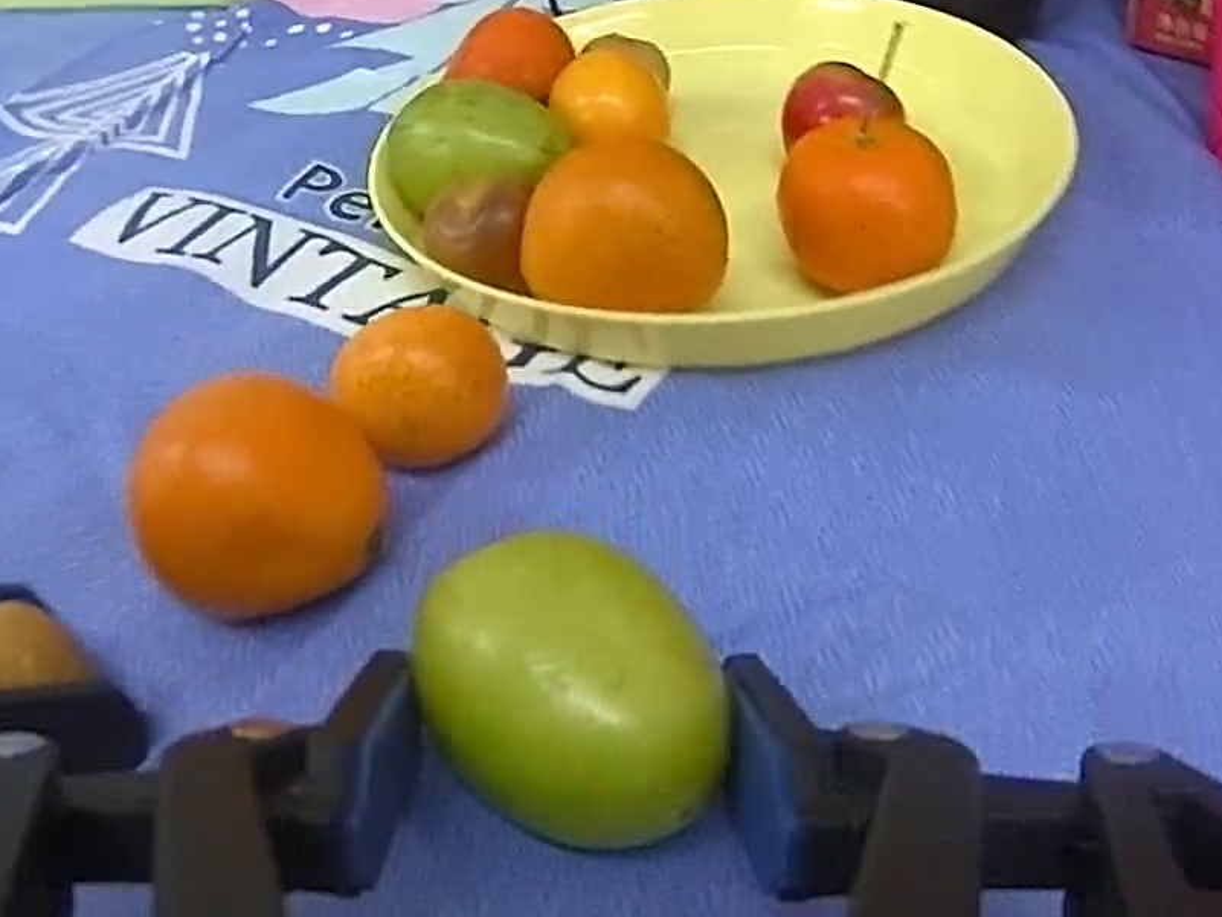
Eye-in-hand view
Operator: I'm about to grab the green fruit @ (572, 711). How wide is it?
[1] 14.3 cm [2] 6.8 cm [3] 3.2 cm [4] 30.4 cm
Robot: [3] 3.2 cm
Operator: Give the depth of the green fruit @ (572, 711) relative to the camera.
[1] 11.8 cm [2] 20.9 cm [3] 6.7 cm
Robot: [1] 11.8 cm
